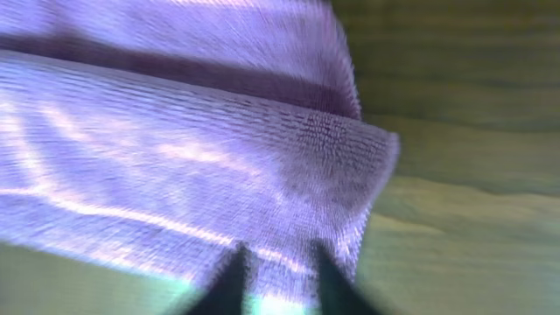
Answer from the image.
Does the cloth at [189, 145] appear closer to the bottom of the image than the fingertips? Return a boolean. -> False
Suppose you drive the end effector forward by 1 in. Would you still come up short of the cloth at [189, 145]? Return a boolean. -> True
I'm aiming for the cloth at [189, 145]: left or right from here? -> Left
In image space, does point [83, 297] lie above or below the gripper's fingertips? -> Below
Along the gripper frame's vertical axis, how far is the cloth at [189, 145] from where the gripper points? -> Up 0.8 in
